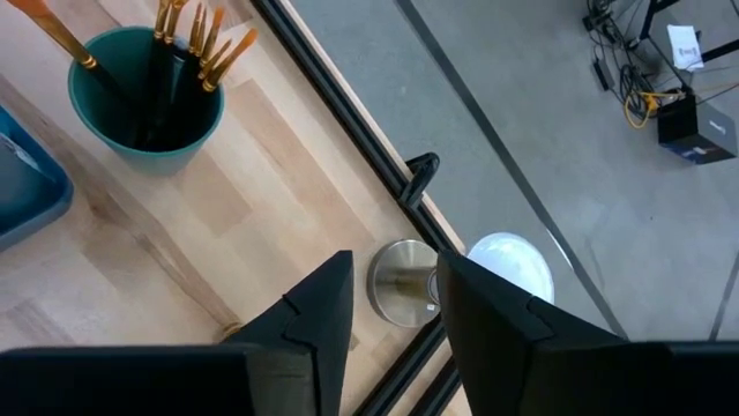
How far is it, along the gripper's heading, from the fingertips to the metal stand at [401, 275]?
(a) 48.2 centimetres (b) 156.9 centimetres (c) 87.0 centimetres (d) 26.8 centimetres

d

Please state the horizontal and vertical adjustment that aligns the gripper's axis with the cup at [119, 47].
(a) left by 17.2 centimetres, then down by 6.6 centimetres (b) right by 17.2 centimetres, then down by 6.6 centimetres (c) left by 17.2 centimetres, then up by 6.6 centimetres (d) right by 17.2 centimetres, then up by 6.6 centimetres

c

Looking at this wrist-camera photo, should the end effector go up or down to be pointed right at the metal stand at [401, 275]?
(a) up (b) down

b

